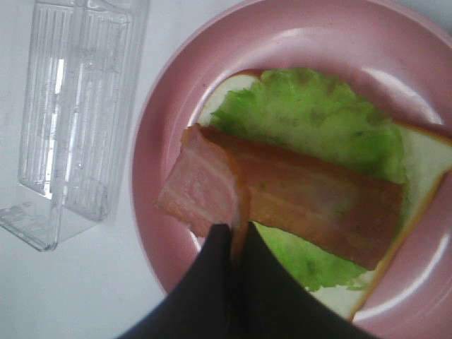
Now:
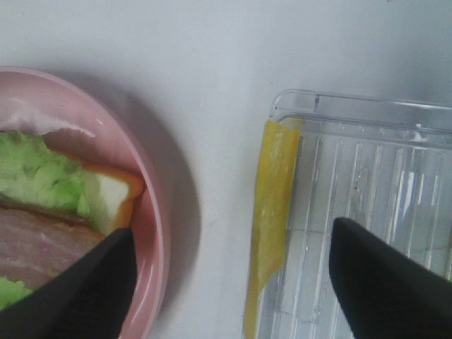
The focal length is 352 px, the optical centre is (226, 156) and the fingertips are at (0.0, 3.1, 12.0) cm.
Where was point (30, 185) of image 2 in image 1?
[314, 133]
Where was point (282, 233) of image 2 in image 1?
out of view
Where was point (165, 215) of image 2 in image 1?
out of view
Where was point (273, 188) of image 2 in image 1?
out of view
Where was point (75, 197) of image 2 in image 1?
[380, 156]
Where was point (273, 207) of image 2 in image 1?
out of view
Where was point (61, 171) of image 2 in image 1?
[363, 121]
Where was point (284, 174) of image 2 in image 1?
out of view
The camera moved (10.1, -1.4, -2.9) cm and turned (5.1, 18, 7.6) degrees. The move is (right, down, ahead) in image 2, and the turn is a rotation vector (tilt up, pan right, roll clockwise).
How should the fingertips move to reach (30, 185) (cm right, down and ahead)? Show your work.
In image 1: (314, 133)
Lens distortion: small
Without the rotation = (314, 133) rotated by (-5.1, -18, -7.6) degrees = (200, 161)
Disparity in x = 200 − 30 = 170 px
Pixels from centre = 200 − 226 = -26 px
Depth = (focal length × move right − pixels from centre × move ahead) ÷ disparity = (352 × 10.1 − (-26) × (-2.9)) ÷ 170 = (3555.2 − 75.4) ÷ 170 = 3479.8 ÷ 170 = 20.5 cm
Right of the camera = (x − centre x) × depth ÷ focal length = (30 − 226) × 20.5 ÷ 352 = -11.4 cm
Down from the camera = (y − centre y) × depth ÷ focal length = (185 − 156) × 20.5 ÷ 352 = 1.7 cm
From the fingertips = (right, down, depth) − fingertips = (-11.4, 1.7, 20.5) − (0.0, 3.1, 12.0) = (-11.4, -1.4, 8.5) cm
Between the fingers? no
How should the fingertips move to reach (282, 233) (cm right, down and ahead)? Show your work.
In image 1: out of view, so can't triangulate
Depth by eye ≈ 19.5 cm
Right of the camera = (x − centre x) × depth ÷ focal length = (282 − 226) × 19.5 ÷ 352 = 3.1 cm
Down from the camera = (y − centre y) × depth ÷ focal length = (233 − 156) × 19.5 ÷ 352 = 4.3 cm
From the fingertips = (right, down, depth) − fingertips = (3.1, 4.3, 19.5) − (0.0, 3.1, 12.0) = (3.1, 1.2, 7.5) cm
Between the fingers? no
